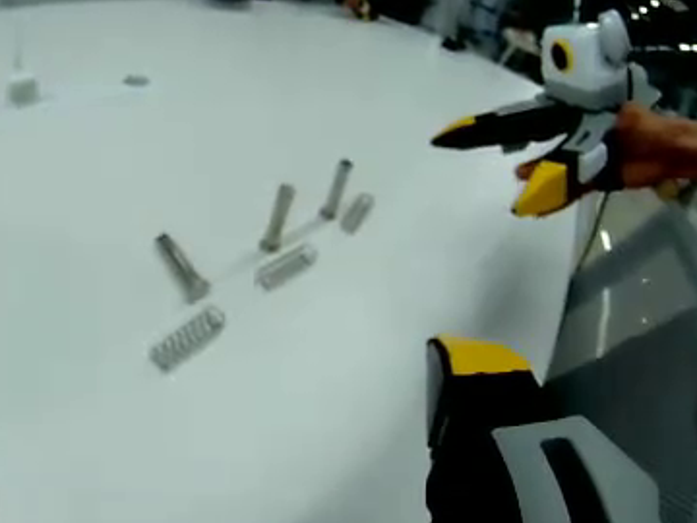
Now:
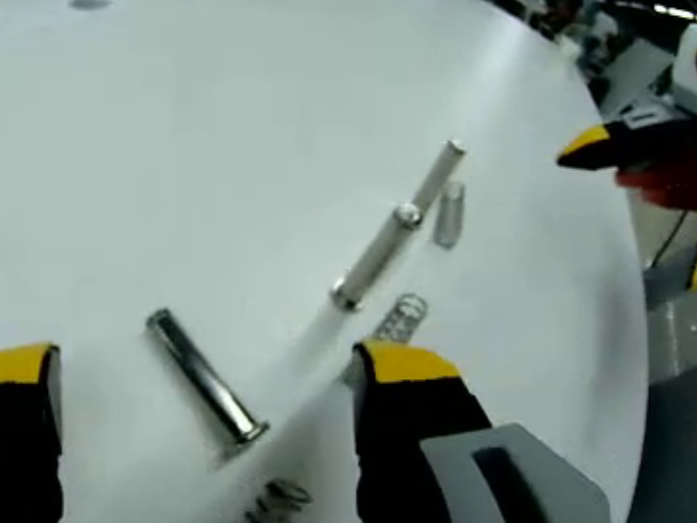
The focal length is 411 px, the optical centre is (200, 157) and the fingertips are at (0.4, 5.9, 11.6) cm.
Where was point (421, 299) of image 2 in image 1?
[314, 247]
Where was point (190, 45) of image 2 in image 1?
[211, 112]
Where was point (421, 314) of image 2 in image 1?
[313, 257]
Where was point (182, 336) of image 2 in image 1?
[172, 244]
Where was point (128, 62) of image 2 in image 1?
[168, 122]
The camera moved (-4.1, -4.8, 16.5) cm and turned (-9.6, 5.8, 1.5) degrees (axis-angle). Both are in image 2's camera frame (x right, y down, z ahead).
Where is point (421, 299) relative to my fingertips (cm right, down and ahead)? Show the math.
In image 1: (314, 247)
Lens distortion: too large to triangulate
Estimated depth ≈ 16.7 cm
Right of the camera ≈ 10.5 cm
Down from the camera ≈ 6.7 cm
From the fingertips = (right, down, depth) - fingertips = (10.5, 6.7, 16.7) - (0.4, 5.9, 11.6) = (10.1, 0.8, 5.1) cm
Between the fingers? no
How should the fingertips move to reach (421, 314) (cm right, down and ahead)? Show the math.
In image 1: (313, 257)
Lens distortion: too large to triangulate
Estimated depth ≈ 16.0 cm
Right of the camera ≈ 10.2 cm
Down from the camera ≈ 7.3 cm
From the fingertips = (right, down, depth) - fingertips = (10.2, 7.3, 16.0) - (0.4, 5.9, 11.6) = (9.8, 1.4, 4.4) cm
Between the fingers? no
